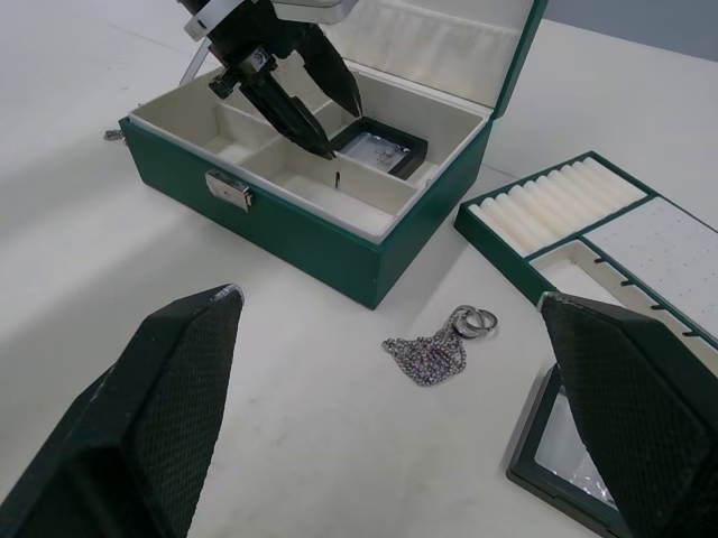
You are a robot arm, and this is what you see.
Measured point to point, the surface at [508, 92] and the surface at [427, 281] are 15.8 cm apart.
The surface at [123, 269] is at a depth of 28.8 cm.
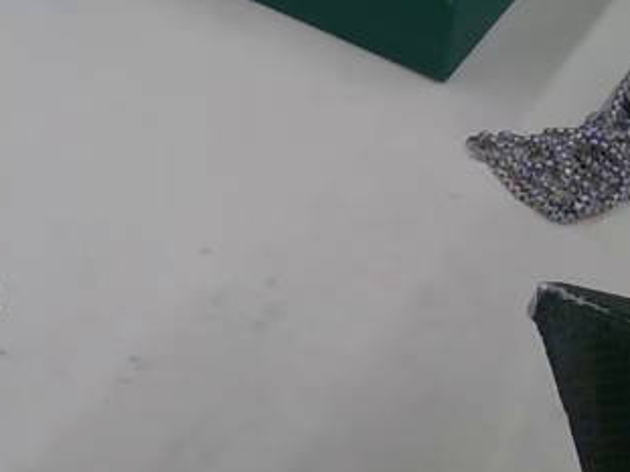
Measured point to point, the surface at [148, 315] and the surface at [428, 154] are 9.0 cm apart.
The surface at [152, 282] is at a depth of 20.7 cm.
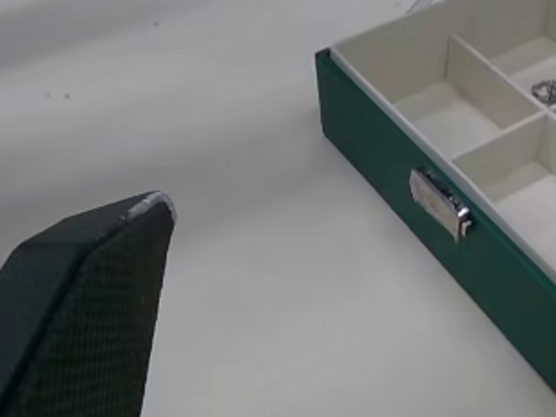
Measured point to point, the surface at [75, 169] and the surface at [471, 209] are 22.1 cm apart.
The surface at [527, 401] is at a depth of 27.5 cm.
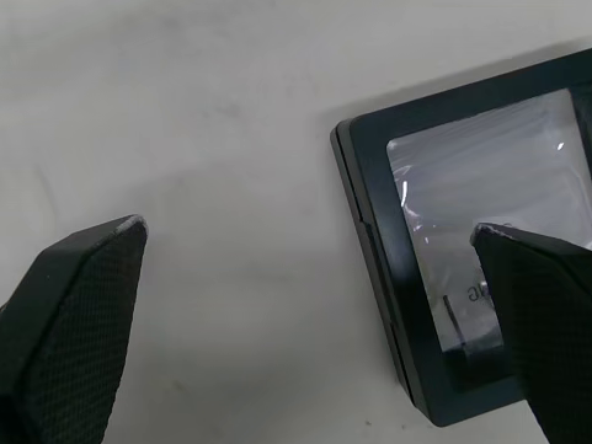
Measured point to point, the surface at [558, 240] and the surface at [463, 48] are 5.6 cm apart.
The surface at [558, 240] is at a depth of 8.5 cm.
